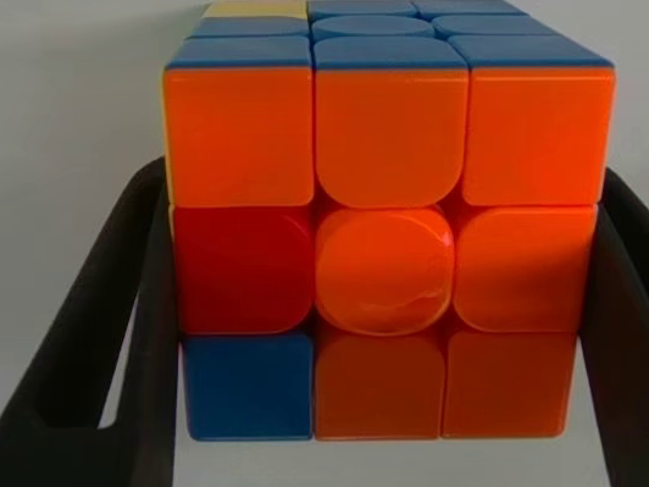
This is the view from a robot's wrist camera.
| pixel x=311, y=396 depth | 0.122 meters. |
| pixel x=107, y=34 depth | 0.144 meters. |
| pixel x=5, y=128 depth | 0.151 meters. |
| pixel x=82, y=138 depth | 0.152 meters. |
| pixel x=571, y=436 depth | 0.184 meters. |
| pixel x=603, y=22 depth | 0.145 meters. |
